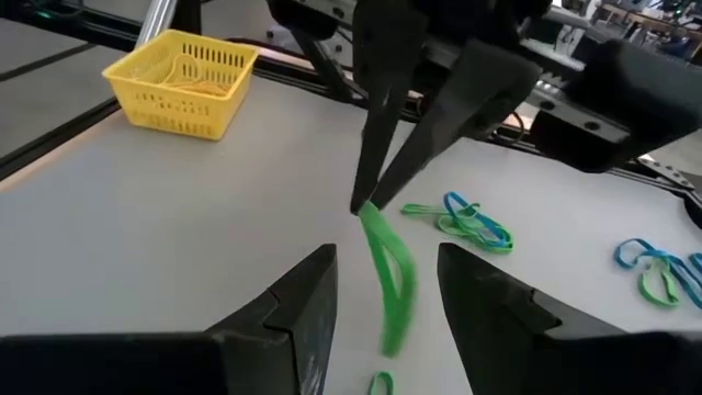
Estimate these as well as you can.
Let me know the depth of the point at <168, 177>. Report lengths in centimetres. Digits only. 31.6
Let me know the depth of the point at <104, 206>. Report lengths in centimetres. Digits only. 27.5
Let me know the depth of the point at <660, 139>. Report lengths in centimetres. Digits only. 13.4
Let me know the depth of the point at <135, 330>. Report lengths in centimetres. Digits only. 20.9
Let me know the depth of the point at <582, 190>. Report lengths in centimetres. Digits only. 46.8
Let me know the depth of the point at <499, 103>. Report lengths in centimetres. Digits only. 14.3
